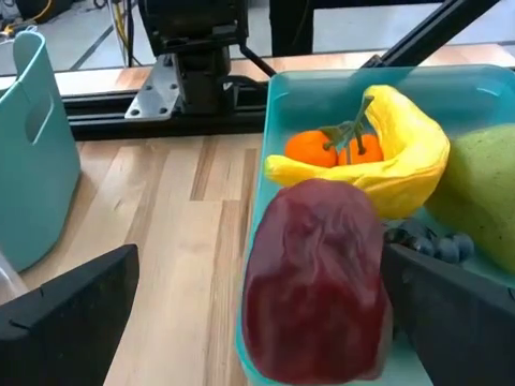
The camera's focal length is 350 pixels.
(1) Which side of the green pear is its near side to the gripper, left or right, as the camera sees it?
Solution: Left.
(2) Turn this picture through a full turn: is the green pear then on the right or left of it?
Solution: Right.
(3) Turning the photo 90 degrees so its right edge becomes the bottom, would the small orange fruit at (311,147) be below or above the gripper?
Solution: Below.
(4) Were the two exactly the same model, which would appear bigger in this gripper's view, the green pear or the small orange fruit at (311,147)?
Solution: The green pear.
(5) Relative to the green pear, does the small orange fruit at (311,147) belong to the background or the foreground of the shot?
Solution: The background.
